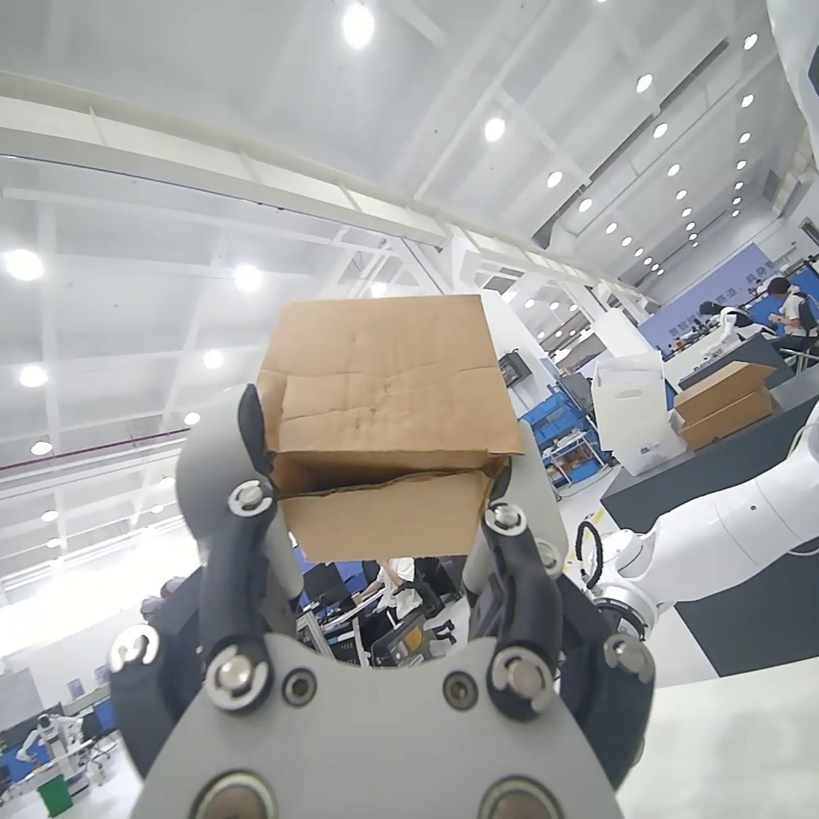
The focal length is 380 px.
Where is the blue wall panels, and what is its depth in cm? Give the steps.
Location: (753, 274)
Opposite edges: (650, 344), (769, 258)
Span in pixels = √((769 − 650)² + (344 − 258)²) = 147 px
Physical span ≈ 240.5 cm
Depth = focal length × physical span / span in pixels = 380 × 240.5 / 147 = 621.7 cm
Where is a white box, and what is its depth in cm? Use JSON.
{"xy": [635, 422], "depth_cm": 115.8}
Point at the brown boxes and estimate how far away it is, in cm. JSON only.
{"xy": [725, 401], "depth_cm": 98.6}
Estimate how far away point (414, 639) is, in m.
3.130
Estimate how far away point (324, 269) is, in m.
6.758
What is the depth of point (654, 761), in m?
0.511
